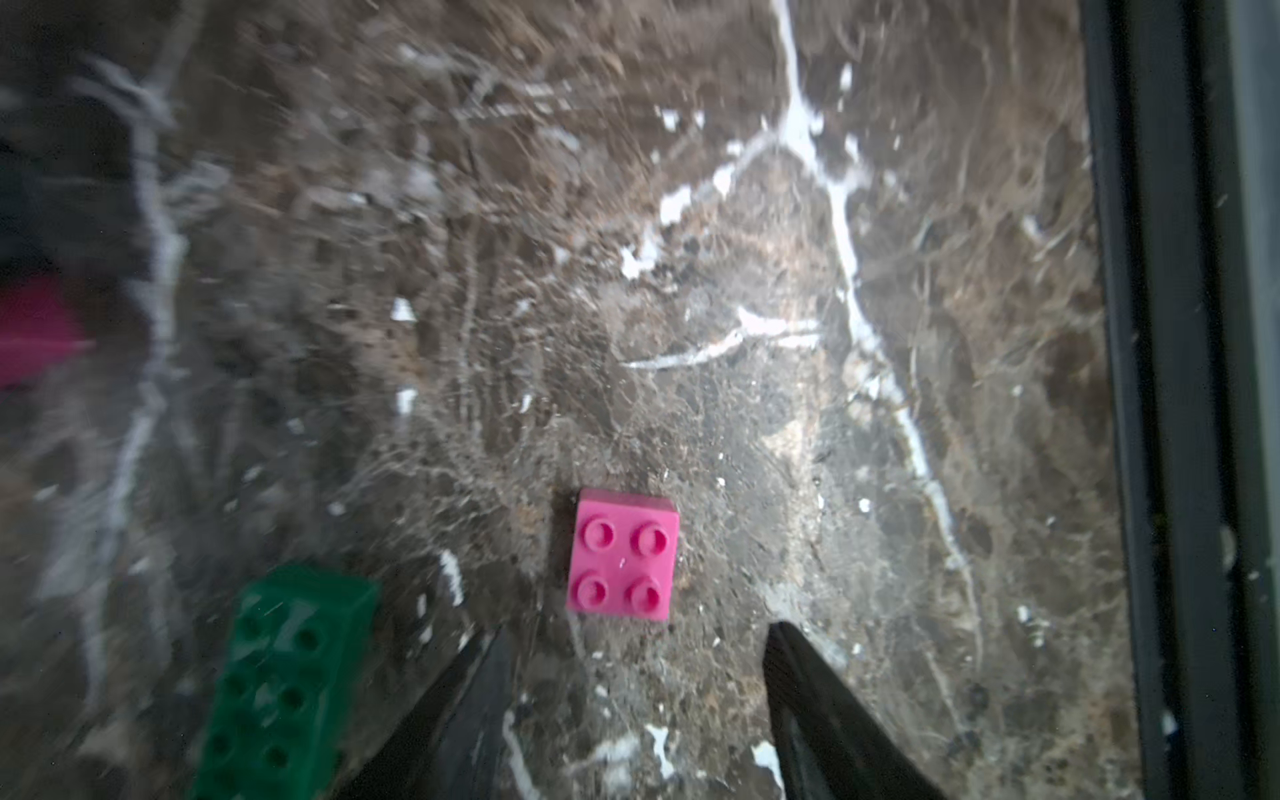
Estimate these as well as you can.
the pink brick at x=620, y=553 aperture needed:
32 mm
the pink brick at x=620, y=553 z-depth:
137 mm
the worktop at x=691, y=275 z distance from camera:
159 mm
